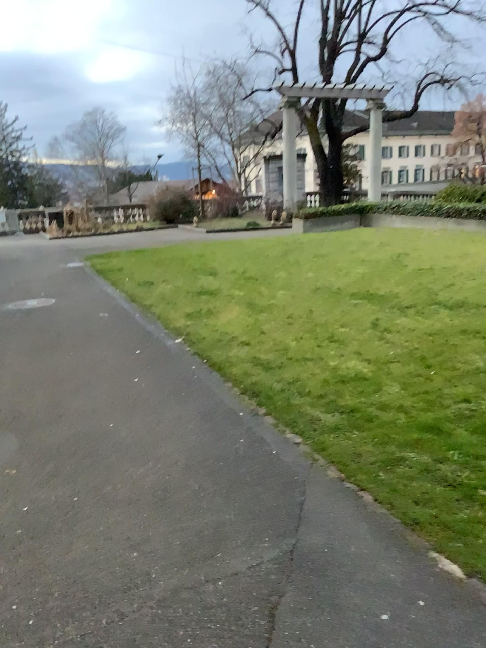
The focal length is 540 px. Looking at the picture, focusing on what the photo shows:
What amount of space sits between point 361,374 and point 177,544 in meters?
2.20

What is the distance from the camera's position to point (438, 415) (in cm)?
338

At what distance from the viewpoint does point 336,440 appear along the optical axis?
3197mm

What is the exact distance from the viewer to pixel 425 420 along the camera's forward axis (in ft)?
10.9

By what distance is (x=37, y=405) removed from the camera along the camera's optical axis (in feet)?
13.2

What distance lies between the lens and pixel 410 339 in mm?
4797

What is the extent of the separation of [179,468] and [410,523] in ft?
4.09

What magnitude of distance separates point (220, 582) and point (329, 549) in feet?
1.56

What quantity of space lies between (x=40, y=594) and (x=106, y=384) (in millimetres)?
2387

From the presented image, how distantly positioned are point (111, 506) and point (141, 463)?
1.42ft

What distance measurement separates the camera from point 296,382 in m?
4.12

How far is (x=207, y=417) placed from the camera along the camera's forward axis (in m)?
3.67

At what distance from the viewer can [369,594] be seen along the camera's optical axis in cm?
198

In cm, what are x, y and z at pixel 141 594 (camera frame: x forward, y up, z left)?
(204, -105, 38)

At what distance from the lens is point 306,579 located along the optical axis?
6.77 ft

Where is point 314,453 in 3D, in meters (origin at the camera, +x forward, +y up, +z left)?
(3.07, -0.78, -0.41)

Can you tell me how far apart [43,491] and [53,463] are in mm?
301

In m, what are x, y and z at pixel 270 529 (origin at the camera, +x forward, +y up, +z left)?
(2.40, -0.95, -0.13)
